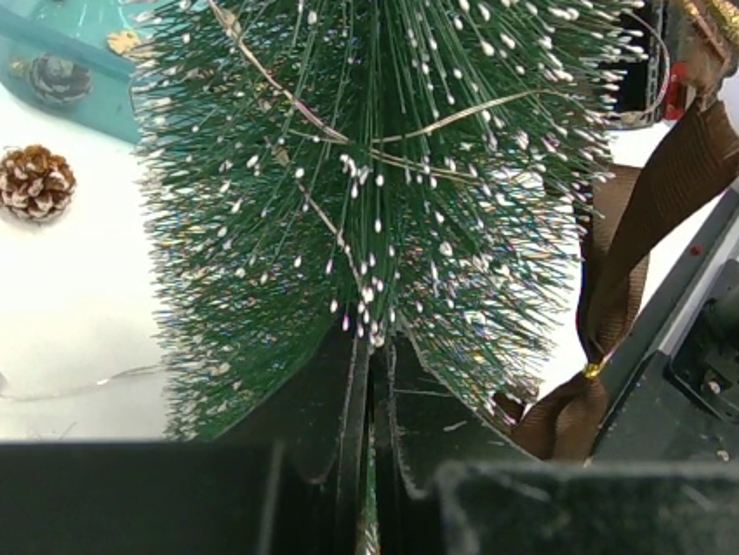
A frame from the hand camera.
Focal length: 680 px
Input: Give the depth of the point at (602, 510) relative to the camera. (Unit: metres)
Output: 0.032 m
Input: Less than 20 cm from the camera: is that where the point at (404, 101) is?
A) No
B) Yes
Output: B
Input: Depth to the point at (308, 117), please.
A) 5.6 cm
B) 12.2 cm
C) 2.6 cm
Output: B
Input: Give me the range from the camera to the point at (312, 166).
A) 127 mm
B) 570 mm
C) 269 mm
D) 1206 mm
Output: A
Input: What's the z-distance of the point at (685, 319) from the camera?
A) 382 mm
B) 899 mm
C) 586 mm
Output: C
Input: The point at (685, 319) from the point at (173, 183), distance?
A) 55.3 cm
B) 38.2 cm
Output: A
